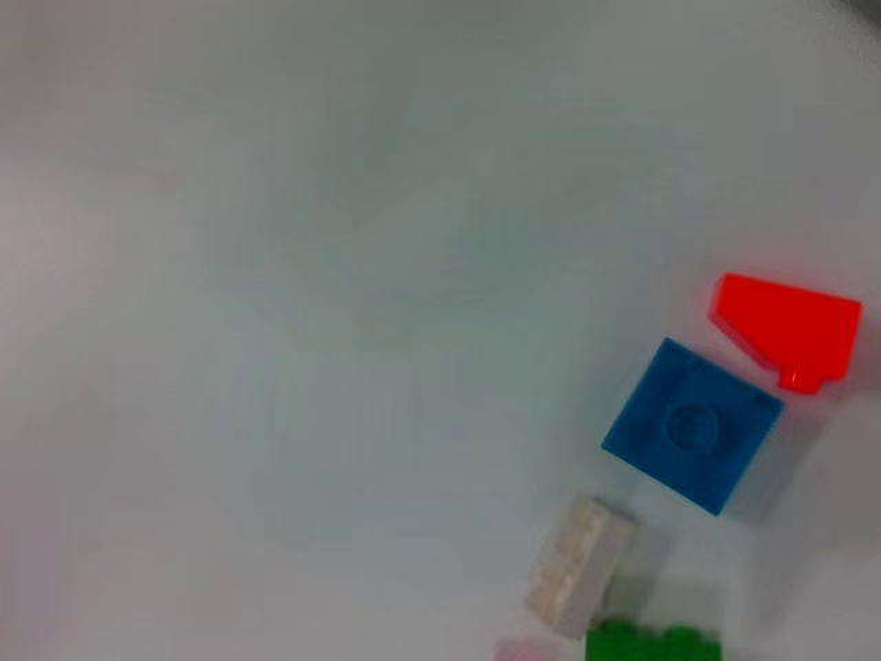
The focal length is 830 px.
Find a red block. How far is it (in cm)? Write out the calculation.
Pixel: (796, 331)
Opposite edges: (773, 368), (791, 287)
Size in pixels = √((791 - 773)² + (368 - 287)²) = 83 px
Real size ≈ 2.0 cm
Depth = focal length · real size / size in pixels = 830 · 2.0 / 83 = 20.0 cm
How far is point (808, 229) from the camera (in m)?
0.214
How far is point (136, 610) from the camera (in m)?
0.231
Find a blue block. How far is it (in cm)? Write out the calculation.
Pixel: (693, 426)
Opposite edges: (635, 390), (751, 460)
Size in pixels = √((751 - 635)² + (460 - 390)²) = 135 px
Real size ≈ 3.2 cm
Depth = focal length · real size / size in pixels = 830 · 3.2 / 135 = 19.7 cm
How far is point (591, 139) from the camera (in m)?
0.225
